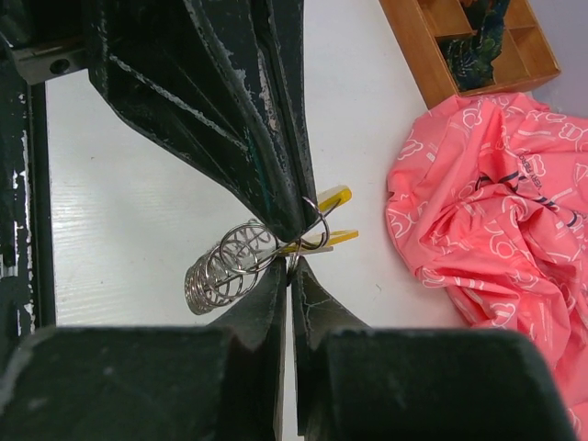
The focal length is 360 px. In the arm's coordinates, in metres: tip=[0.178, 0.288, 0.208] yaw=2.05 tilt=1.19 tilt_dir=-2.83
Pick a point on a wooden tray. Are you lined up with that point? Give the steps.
Wooden tray: pixel (421, 23)
Spot straight below the gripper: (206, 294)
Error right in the image ≈ 0.241 m
Error up in the image ≈ 0.347 m
Image right, in the arm's axes = (cos(yaw), sin(yaw)) = (cos(2.05), sin(2.05)) = (-0.461, 0.887)
Image up, in the arm's axes = (-sin(yaw), cos(yaw)) = (-0.887, -0.461)
Move = error right × image right + error up × image up = 0.241 × (-0.461, 0.887) + 0.347 × (-0.887, -0.461) = (-0.419, 0.054) m
New position = tip + move = (0.178, 0.288) + (-0.419, 0.054) = (-0.241, 0.342) m
Distance to move = √((-0.419)² + 0.054²) = 0.422 m
Lined up (within 0.02 m)? 0.422 ≥ 0.02, so no
